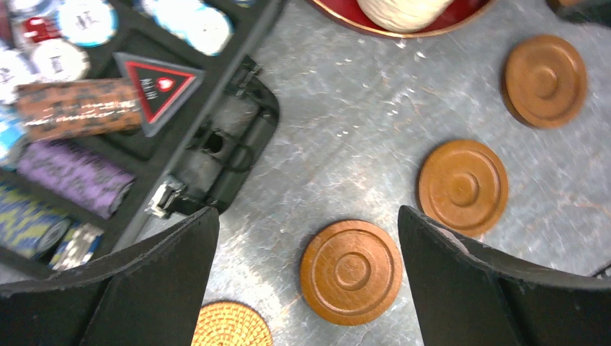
To get my fingers lined up with the woven coaster at (232, 326), which way and how far do I move sideways? (in millimetres) Count left as positive.
75
The wooden coaster at (351, 274): how far in front of the fingers, along the direction the hand points? (in millimetres)
45
left or right for the wooden coaster at (351, 274)
right
